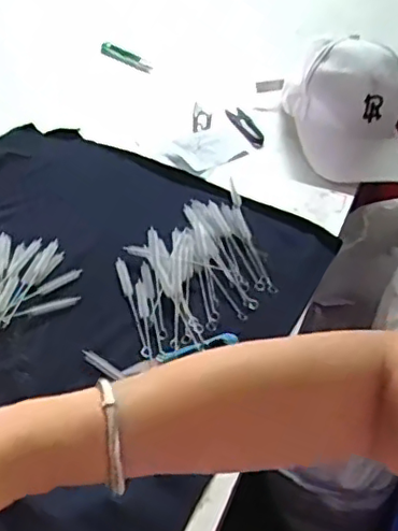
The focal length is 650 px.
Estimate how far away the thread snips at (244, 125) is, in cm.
93.4
